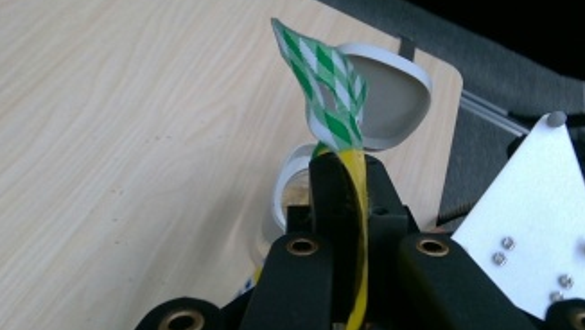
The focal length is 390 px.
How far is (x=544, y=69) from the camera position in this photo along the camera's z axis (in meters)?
1.633

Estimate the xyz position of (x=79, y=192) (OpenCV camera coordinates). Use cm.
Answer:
(-17.6, 2.3, 32.9)

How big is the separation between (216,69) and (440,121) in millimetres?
267

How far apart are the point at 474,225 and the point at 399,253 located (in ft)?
0.257

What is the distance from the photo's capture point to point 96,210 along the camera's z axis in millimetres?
325

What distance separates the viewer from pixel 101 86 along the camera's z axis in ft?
1.255

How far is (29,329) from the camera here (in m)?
0.277

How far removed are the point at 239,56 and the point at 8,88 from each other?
220mm

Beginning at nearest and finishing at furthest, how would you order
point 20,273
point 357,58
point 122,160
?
1. point 357,58
2. point 20,273
3. point 122,160

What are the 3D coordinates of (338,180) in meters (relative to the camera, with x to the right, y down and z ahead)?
(0.012, 0.004, 0.097)

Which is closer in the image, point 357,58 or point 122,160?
point 357,58

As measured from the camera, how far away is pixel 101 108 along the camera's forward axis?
14.61 inches

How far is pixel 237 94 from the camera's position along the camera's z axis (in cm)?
41.4

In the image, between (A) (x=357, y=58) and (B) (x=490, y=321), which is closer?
(B) (x=490, y=321)

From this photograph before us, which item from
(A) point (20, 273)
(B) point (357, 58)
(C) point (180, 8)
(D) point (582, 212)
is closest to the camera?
(D) point (582, 212)

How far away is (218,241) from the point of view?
1.097ft

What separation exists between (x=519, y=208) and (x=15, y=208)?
347mm

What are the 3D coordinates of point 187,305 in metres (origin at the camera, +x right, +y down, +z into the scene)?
(-0.017, 0.022, 0.063)

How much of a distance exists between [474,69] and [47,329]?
1.610 meters

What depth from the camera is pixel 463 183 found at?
124.3 cm

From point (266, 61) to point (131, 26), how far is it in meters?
0.150

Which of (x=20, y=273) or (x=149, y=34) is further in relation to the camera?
(x=149, y=34)

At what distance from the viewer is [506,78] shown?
1544mm
